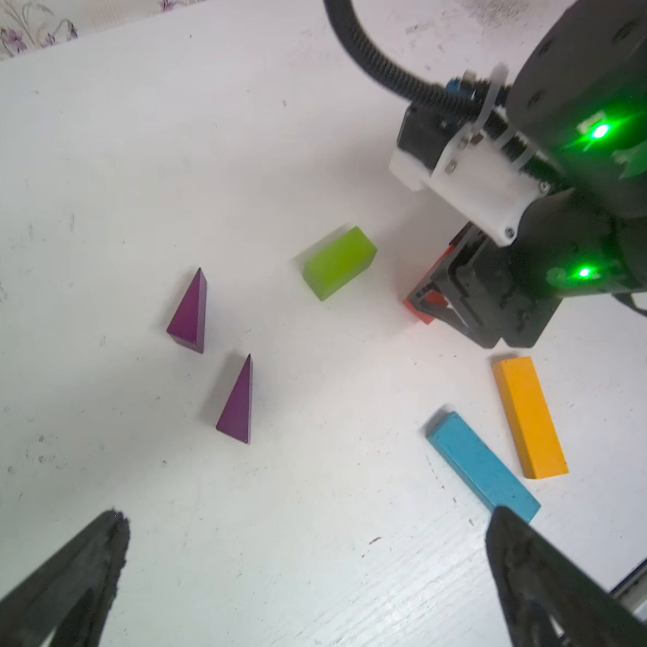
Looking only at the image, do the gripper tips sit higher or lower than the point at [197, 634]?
higher
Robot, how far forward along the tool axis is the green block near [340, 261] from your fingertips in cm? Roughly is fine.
about 24 centimeters
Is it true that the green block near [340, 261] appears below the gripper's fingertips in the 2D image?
no
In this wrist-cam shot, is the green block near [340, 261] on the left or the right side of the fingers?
right
